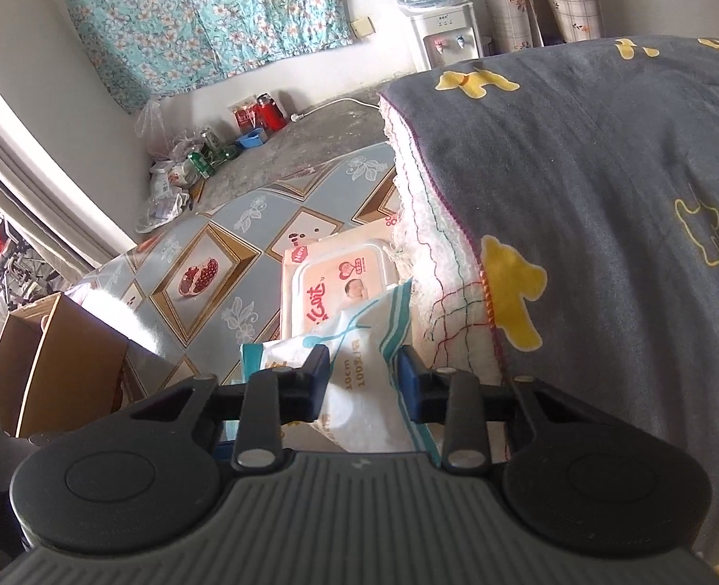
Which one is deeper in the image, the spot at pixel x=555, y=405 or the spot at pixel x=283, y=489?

the spot at pixel x=555, y=405

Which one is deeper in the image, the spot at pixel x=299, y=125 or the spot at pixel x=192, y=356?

the spot at pixel x=299, y=125

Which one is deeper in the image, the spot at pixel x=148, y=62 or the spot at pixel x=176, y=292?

the spot at pixel x=148, y=62

